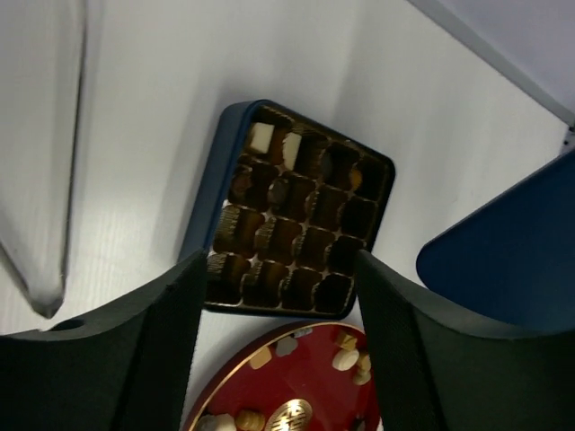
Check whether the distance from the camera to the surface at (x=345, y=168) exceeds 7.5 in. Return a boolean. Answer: true
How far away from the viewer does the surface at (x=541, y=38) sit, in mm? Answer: around 446 mm
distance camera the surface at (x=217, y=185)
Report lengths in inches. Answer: around 11.3 in
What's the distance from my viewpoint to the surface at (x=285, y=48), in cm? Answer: around 34.6 cm
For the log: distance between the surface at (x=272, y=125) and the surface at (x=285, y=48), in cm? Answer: around 8.8 cm
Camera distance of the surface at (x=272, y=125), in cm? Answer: around 31.9 cm
